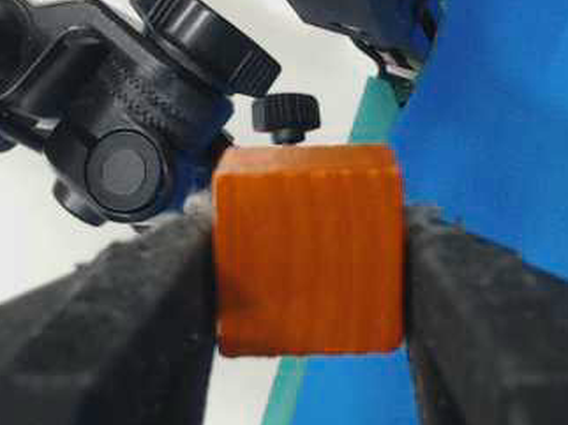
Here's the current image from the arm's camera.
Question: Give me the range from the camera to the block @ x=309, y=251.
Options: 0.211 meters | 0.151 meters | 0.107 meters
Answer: 0.151 meters

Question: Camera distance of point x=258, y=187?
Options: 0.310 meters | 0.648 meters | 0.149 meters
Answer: 0.149 meters

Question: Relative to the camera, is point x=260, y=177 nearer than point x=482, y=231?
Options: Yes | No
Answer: Yes

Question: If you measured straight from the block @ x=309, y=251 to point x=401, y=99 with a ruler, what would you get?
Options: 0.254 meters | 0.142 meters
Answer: 0.254 meters

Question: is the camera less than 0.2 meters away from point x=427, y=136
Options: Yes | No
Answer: No

